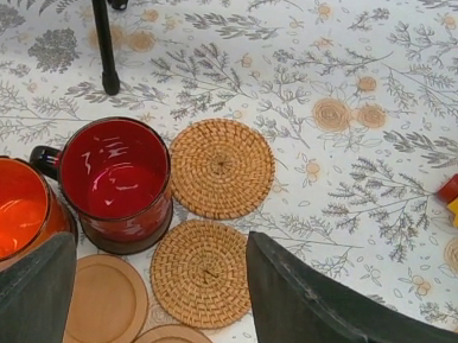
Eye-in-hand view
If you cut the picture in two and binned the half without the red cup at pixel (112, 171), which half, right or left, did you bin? Right
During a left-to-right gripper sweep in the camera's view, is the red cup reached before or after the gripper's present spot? Before
